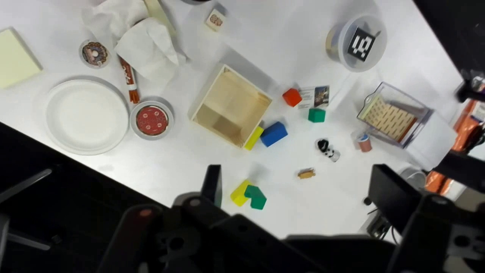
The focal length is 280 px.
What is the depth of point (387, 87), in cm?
67.8
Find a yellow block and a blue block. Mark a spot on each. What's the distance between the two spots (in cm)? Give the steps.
Yellow block: at (238, 195), depth ≈ 68.0 cm
Blue block: at (274, 134), depth ≈ 65.1 cm
Difference across the image ≈ 17.2 cm
Depth difference = 68.0 − 65.1 = 2.9 cm
Total distance = √(difference across the image² + depth difference²) = √(17.2² + 2.9²) = 17.4 cm
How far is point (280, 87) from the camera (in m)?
0.650
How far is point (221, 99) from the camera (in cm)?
61.4
